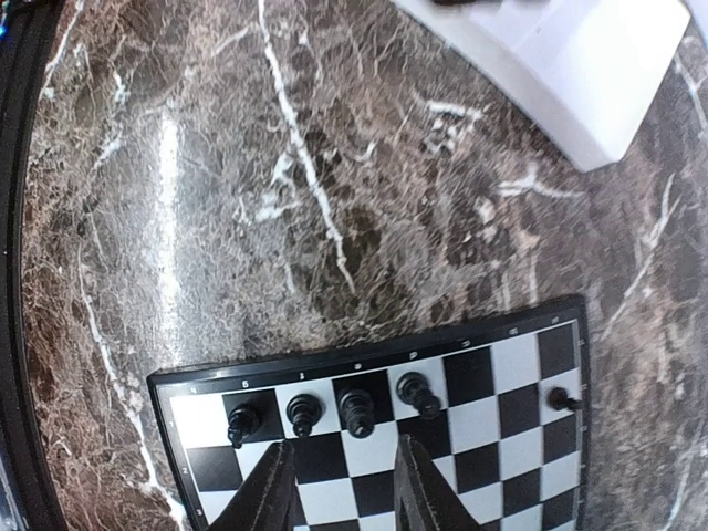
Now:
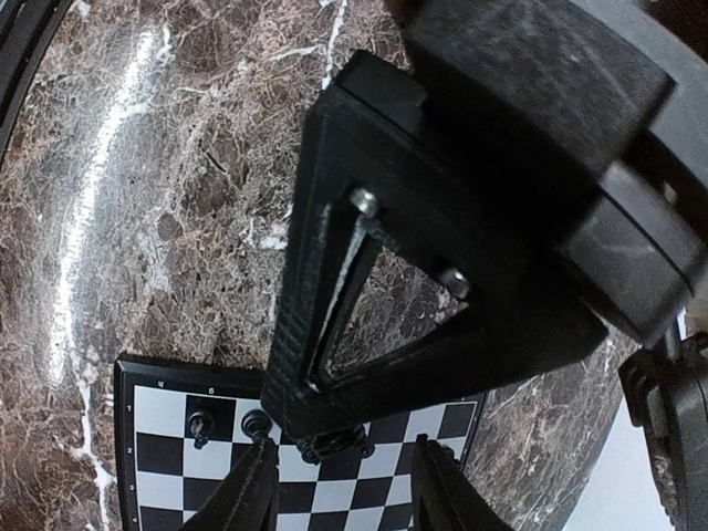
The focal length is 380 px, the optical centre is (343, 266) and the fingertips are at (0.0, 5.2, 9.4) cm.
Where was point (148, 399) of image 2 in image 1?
[186, 410]
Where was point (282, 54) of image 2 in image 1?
[220, 47]
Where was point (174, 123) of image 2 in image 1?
[145, 144]
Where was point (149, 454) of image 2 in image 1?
[205, 470]
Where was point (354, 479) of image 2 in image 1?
[449, 455]
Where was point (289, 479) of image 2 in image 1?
[364, 471]
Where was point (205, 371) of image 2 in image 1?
[236, 365]
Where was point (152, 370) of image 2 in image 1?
[182, 377]
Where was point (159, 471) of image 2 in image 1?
[220, 488]
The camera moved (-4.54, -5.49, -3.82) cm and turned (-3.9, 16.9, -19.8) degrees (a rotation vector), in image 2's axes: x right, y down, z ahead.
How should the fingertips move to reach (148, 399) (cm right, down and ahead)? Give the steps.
In image 1: (186, 410)
Lens distortion: noticeable, but triangulation still works here
Corrected for the turn = (186, 410) rotated by (3.9, -16.9, 19.8) degrees = (-8, 314)
Parallax in x = -8 − 148 = -156 px
Pixels from centre = -8 − 343 = -351 px
Depth = (focal length × move right − pixels from centre × move ahead) / parallax = (380 × (-4.54) − (-351) × (-3.82)) / (-156) = (-1725.2 − 1340.82) / (-156) = -3066.02 / (-156) = 19.7 cm
Right of the camera ≈ -11.6 cm
Down from the camera ≈ 8.0 cm
Offset = (right, down, depth) − fingertips = (-11.6, 8.0, 19.7) − (0.0, 5.2, 9.4) = (-11.6, 2.8, 10.3) cm
Would closing now pinch that exact spot? no
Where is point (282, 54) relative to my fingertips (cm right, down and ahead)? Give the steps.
In image 1: (220, 47)
Lens distortion: too large to triangulate
Depth ≈ 22.5 cm
Right of the camera ≈ -4.1 cm
Down from the camera ≈ -14.1 cm
Offset = (right, down, depth) − fingertips = (-4.1, -14.1, 22.5) − (0.0, 5.2, 9.4) = (-4.1, -19.3, 13.1) cm
Would closing now pinch that exact spot? no
